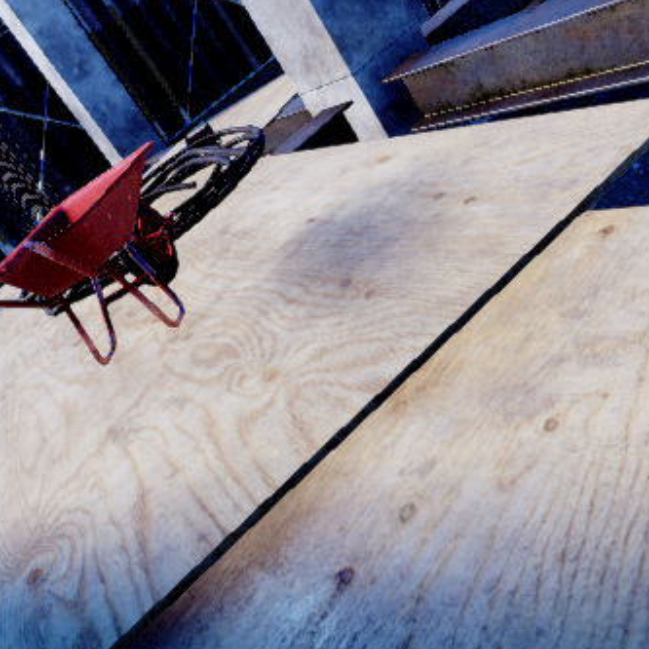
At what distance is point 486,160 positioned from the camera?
1914 mm

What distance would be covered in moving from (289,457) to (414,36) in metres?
3.45

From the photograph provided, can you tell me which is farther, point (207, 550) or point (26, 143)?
point (26, 143)

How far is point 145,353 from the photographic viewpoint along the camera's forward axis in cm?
217

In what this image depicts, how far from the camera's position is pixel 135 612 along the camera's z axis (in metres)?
1.15

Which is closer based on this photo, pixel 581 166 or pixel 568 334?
pixel 568 334

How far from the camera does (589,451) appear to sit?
3.43ft

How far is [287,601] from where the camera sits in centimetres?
109

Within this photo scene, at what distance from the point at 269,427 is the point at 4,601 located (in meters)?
0.76

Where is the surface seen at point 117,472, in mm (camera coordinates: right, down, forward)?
(-550, 390, 1598)

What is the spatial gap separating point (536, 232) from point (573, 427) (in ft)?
1.73

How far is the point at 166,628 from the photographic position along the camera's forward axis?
1.18m

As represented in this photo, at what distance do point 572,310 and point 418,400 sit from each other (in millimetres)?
338

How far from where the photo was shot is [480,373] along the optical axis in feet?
4.28

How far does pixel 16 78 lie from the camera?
10.7 metres

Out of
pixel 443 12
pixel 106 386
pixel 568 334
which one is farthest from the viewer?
pixel 443 12

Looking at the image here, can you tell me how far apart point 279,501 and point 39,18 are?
7.84 metres

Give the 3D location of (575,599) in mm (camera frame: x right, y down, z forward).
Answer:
(304, 343, 884)

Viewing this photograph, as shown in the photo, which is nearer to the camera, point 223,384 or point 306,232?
point 223,384

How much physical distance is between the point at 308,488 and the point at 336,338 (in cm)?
41

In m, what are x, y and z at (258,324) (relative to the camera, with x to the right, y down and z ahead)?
(-0.21, 0.00, 1.86)

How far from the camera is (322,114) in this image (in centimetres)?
409

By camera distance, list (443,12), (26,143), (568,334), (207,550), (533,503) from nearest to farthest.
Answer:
(533,503), (207,550), (568,334), (443,12), (26,143)
